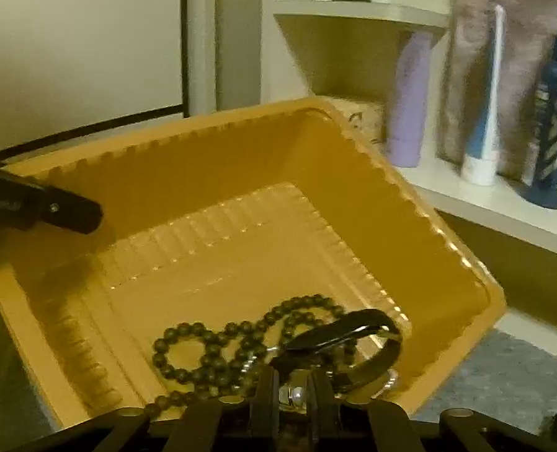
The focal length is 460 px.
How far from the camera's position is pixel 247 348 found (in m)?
0.255

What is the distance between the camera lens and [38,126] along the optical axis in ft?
1.402

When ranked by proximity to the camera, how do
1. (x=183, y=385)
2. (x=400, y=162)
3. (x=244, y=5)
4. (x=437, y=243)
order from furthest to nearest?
(x=244, y=5), (x=400, y=162), (x=437, y=243), (x=183, y=385)

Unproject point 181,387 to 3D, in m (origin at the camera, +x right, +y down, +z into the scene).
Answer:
(-0.052, 0.084, 0.230)

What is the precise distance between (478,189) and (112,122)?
0.386m

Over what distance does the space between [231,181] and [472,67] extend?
0.211m

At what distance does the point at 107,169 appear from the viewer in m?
0.243

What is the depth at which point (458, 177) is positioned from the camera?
13.64 inches

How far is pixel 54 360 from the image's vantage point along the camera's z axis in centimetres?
16.3

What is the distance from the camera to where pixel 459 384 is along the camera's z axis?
26.5 centimetres

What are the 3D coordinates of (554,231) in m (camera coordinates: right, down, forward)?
(0.179, 0.000, 0.263)

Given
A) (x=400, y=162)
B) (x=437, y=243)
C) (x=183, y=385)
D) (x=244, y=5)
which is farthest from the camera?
(x=244, y=5)

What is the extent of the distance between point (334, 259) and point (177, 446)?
0.269 m

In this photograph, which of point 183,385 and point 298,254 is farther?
point 298,254

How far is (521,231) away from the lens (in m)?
0.276

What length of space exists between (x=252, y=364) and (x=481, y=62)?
284mm

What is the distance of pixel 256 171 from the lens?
13.26 inches

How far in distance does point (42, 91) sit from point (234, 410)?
1.452ft

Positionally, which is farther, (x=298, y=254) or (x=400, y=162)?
(x=400, y=162)

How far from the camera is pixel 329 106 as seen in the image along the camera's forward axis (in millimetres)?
350

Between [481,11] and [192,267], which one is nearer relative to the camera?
[192,267]

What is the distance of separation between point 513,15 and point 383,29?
133 millimetres

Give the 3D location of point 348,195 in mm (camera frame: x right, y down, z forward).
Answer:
(51, -23, 340)
